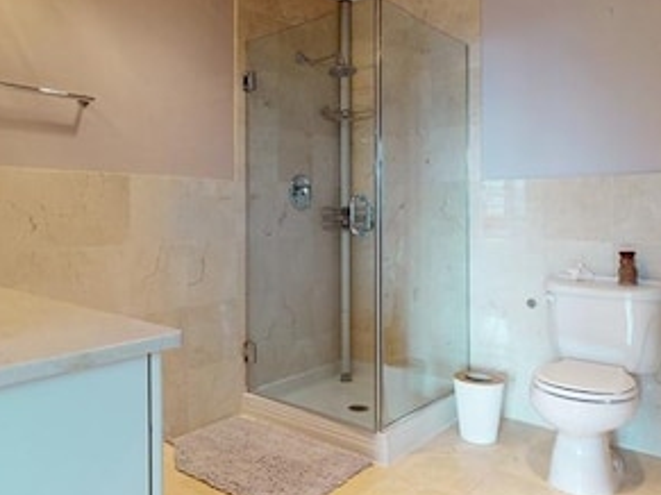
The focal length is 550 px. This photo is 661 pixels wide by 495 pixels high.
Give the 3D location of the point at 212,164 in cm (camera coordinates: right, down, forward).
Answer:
(-56, -39, 250)

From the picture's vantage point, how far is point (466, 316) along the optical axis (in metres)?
2.76

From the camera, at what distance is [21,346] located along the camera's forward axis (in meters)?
0.67

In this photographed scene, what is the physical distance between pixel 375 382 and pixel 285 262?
77cm

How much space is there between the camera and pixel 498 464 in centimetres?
228

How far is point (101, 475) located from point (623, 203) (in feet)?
7.34

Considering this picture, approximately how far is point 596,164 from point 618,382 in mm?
895

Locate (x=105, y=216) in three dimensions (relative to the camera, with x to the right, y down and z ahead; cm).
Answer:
(-88, -13, 210)

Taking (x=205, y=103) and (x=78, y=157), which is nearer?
(x=78, y=157)

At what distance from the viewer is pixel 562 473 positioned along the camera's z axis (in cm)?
209

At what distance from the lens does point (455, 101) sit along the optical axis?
2699 mm

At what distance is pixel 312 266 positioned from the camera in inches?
120

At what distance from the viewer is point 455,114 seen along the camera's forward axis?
2.70 m

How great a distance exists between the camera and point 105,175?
6.86 feet

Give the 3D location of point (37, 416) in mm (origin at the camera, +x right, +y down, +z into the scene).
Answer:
(-336, 190, 625)

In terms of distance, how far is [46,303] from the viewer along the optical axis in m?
0.96

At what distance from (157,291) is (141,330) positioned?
1.62 m

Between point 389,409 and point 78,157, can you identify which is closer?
point 78,157

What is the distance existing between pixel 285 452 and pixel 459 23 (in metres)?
2.14

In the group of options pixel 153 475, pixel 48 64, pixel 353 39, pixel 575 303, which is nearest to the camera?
pixel 153 475

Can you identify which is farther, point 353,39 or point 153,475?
point 353,39

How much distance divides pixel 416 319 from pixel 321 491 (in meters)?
1.03

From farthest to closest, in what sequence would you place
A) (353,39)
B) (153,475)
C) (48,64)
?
(353,39) → (48,64) → (153,475)
